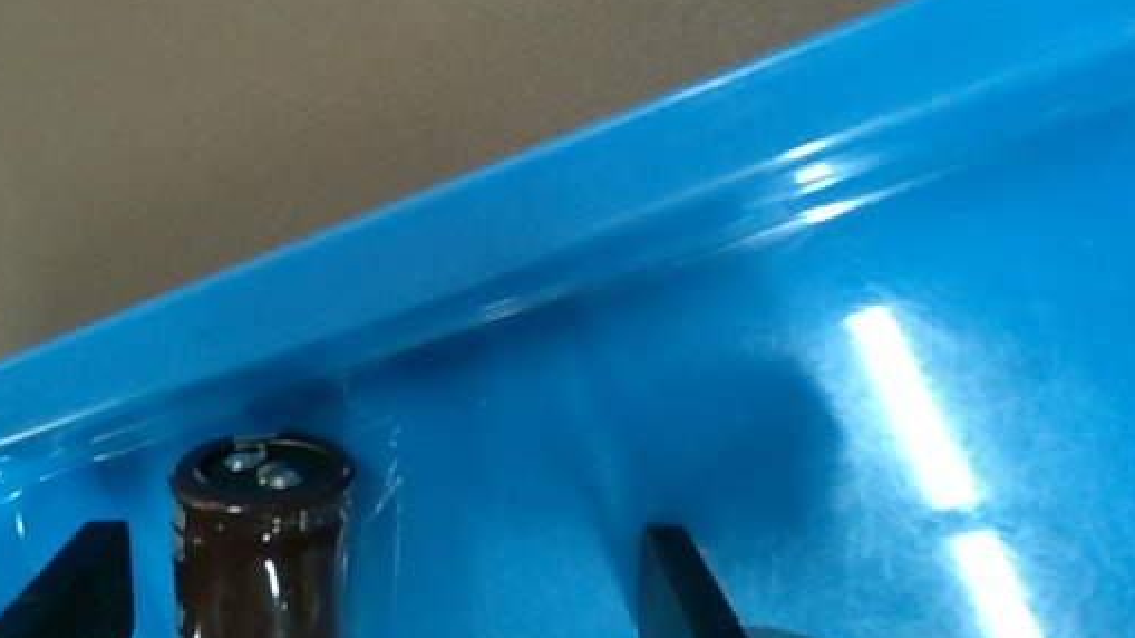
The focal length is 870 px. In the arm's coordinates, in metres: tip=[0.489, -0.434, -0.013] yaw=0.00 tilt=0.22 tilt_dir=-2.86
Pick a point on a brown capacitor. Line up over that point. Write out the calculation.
Brown capacitor: pixel (262, 503)
Where the gripper would land: (385, 572)
Error right in the picture ~ -0.009 m
Error up in the picture ~ 0.028 m
Picture right, in the arm's axes = (cos(yaw), sin(yaw)) = (cos(0.00), sin(0.00)) = (1.000, 0.000)
Picture up, in the arm's axes = (-sin(yaw), cos(yaw)) = (0.000, 1.000)
Move = error right * picture right + error up * picture up = -0.009 * (1.000, 0.000) + 0.028 * (0.000, 1.000) = (-0.009, 0.028) m
Target = tip + move = (0.489, -0.434) + (-0.009, 0.028) = (0.480, -0.406) m
Distance to move = sqrt((-0.009)**2 + 0.028**2) = 0.029 m
Lined up already (within 0.02 m)? 0.029 >= 0.02, so no
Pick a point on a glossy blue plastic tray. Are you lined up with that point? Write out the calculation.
Glossy blue plastic tray: pixel (812, 313)
Where the gripper would land: (385, 572)
Error right in the picture ~ 0.072 m
Error up in the picture ~ 0.055 m
Picture right, in the arm's axes = (cos(yaw), sin(yaw)) = (cos(0.00), sin(0.00)) = (1.000, 0.000)
Picture up, in the arm's axes = (-sin(yaw), cos(yaw)) = (0.000, 1.000)
Move = error right * picture right + error up * picture up = 0.072 * (1.000, 0.000) + 0.055 * (0.000, 1.000) = (0.072, 0.055) m
Target = tip + move = (0.489, -0.434) + (0.072, 0.055) = (0.561, -0.379) m
Distance to move = sqrt(0.072**2 + 0.055**2) = 0.091 m
Lined up (within 0.02 m)? 0.091 >= 0.02, so no
